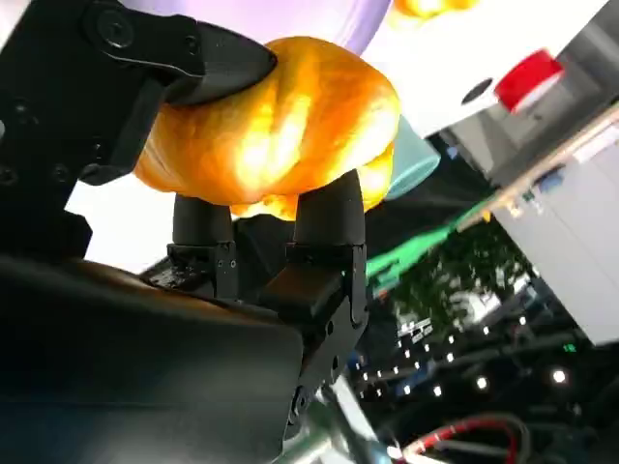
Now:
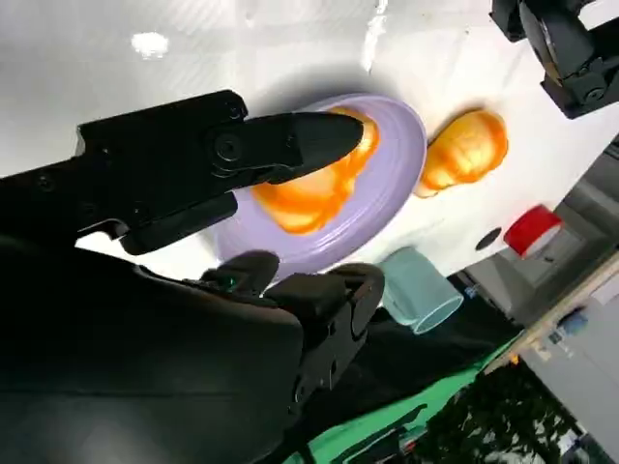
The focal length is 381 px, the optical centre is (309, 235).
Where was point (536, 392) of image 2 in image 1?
[502, 244]
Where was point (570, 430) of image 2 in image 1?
[525, 274]
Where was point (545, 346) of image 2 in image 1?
[518, 204]
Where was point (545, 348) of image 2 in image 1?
[518, 206]
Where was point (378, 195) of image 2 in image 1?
[344, 29]
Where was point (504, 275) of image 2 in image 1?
[488, 133]
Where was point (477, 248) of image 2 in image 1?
[463, 102]
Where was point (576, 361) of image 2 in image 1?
[544, 216]
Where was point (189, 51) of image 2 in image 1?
out of view
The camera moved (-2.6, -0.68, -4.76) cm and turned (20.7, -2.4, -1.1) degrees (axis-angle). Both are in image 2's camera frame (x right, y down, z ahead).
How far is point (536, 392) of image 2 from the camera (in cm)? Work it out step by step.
Same point in image 1: (502, 244)
Lens distortion: small
Without the rotation = (502, 244) rotated by (-20.7, 2.4, 1.1) degrees = (538, 396)
Disparity in y = 396 - 392 = 4 px, too small to triangulate
Depth by eye ~ 371.4 cm
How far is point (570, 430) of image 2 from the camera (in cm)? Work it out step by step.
Same point in image 1: (525, 274)
Lens distortion: small
Without the rotation = (525, 274) rotated by (-20.7, 2.4, 1.1) degrees = (571, 434)
Disparity in y = 434 - 430 = 4 px, too small to triangulate
Depth by eye ~ 379.7 cm
